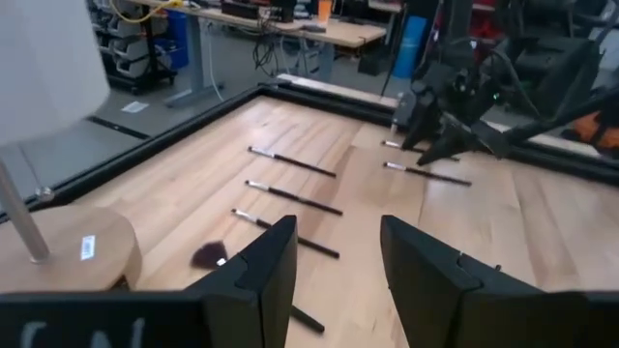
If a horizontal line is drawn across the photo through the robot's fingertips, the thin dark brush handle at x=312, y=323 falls below it.
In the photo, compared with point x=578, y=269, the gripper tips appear higher.
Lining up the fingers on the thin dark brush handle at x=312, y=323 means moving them 1.0 centimetres left and 15.6 centimetres down.
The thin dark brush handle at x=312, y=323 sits 27.0 centimetres from the camera.
